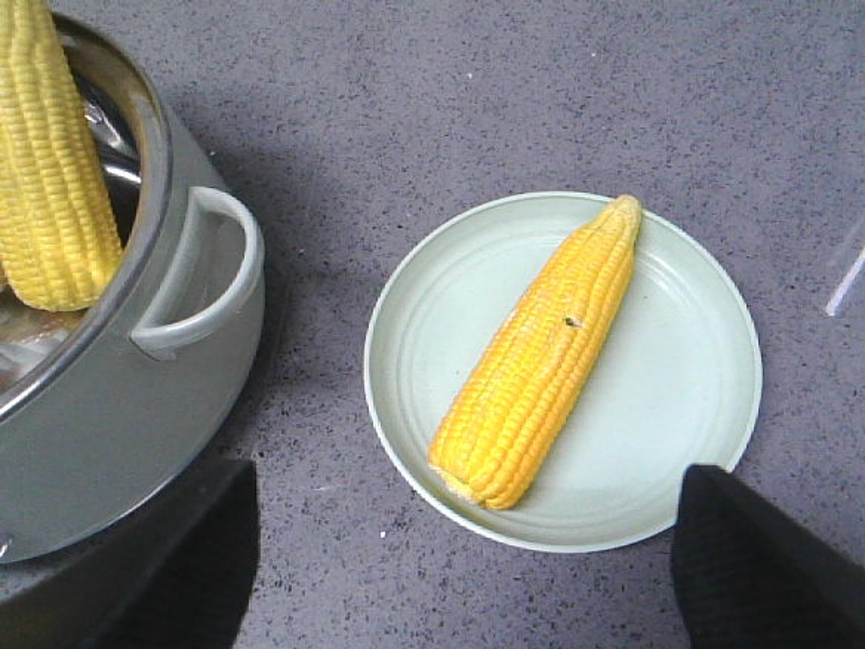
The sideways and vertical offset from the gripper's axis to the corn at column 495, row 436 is 0.012 m to the right and 0.088 m down.
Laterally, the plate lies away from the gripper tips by 0.101 m to the right.
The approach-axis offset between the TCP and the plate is 0.229 m.
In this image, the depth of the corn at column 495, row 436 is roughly 0.324 m.
